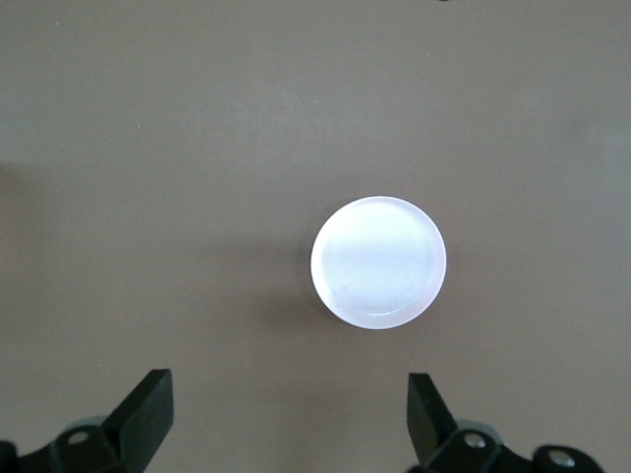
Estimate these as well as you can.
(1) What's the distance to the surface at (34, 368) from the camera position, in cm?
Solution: 59.1 centimetres
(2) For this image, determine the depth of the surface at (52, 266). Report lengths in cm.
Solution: 56.8 centimetres
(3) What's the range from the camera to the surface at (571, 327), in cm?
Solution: 58.0 centimetres
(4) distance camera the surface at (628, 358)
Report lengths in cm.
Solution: 58.7 centimetres
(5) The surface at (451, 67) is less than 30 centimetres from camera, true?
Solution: nope
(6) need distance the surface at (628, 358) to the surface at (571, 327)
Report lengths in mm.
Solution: 103 millimetres
